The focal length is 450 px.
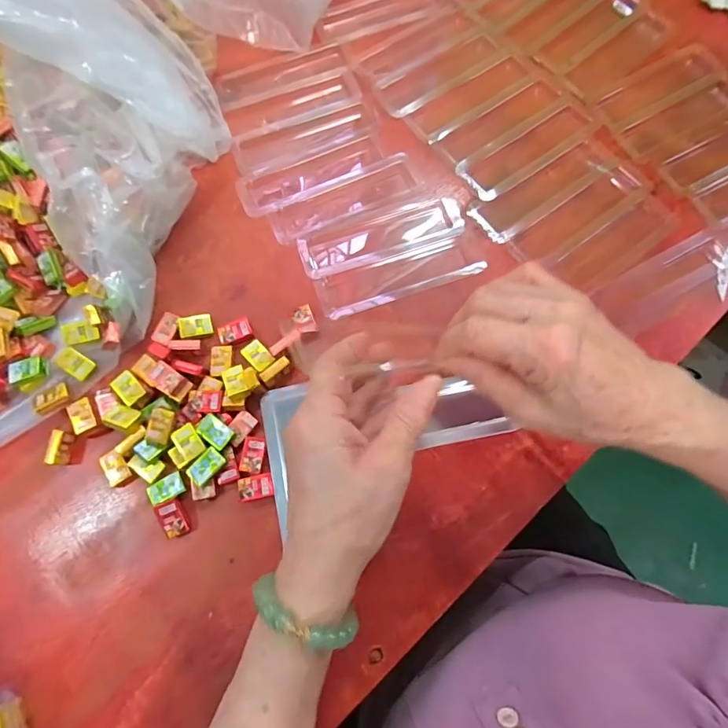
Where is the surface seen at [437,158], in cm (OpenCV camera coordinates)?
(6.6, -18.6, 40.5)

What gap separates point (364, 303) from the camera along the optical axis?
0.373 meters

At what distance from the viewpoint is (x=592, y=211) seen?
0.393 m

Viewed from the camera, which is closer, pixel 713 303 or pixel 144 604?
pixel 144 604

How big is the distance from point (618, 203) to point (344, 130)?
0.254 meters

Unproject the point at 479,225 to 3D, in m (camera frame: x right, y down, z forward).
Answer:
(0.100, -0.120, 0.389)

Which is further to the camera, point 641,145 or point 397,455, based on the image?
point 641,145

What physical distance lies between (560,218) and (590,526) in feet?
1.152

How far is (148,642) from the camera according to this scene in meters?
0.310

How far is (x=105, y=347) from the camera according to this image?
354 millimetres

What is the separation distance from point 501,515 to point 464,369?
0.128 m

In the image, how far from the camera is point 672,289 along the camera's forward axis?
0.365m

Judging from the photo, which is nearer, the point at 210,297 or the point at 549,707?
the point at 549,707

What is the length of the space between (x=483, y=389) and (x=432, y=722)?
212 mm

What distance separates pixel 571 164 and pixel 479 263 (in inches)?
5.28

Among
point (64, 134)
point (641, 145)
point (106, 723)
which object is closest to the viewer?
point (106, 723)

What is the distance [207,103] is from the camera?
365 mm

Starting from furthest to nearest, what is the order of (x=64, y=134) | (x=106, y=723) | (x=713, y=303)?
(x=713, y=303) → (x=64, y=134) → (x=106, y=723)

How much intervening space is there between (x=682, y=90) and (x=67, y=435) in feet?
2.027

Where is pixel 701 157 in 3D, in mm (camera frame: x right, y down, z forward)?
(302, -185, 402)

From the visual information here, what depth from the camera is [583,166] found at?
404 millimetres

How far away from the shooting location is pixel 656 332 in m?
0.355

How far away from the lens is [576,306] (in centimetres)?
22.8
